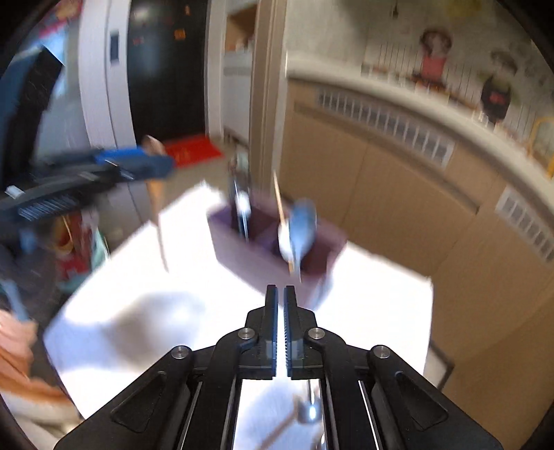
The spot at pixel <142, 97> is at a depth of 1495 mm.
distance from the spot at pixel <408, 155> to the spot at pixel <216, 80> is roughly 2060 mm
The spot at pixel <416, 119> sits 472 mm from the camera.
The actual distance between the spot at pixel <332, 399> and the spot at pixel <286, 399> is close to 234 mm.
